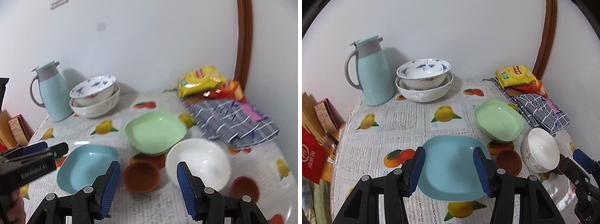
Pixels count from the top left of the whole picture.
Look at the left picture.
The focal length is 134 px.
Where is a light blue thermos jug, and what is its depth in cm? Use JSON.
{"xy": [51, 93], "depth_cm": 39.1}
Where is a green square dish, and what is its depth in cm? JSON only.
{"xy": [156, 131], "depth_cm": 37.5}
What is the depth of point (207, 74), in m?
0.42
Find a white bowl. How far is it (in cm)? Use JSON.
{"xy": [200, 163], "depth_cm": 26.5}
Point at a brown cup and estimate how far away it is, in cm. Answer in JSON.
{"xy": [142, 175], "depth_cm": 26.1}
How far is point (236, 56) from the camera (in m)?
0.49
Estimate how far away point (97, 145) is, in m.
0.31
